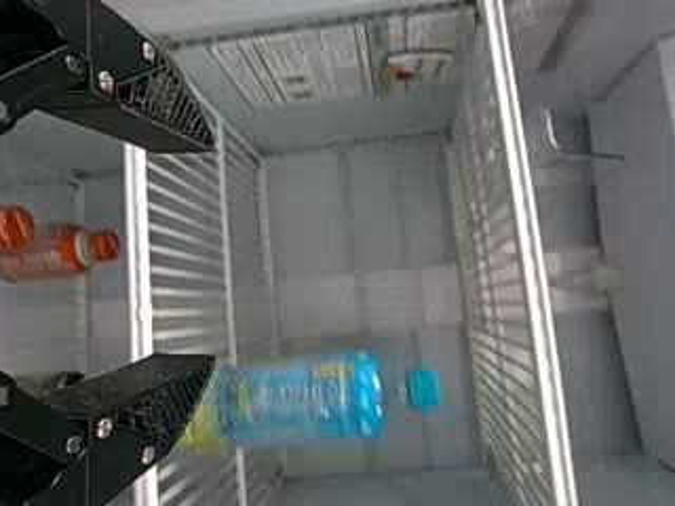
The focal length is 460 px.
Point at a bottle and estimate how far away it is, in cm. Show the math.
Position in the image: (68, 247)
Endpoints: (53, 226), (58, 277)
Size in the image = √((58 − 53)² + (277 − 226)²) = 51 px
Real size ≈ 5.9 cm
Distance from the camera = focal length × real size / size in the image = 460 × 5.9 / 51 = 53.2 cm
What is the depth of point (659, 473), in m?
0.523
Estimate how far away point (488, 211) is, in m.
0.447
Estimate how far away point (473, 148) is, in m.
0.485
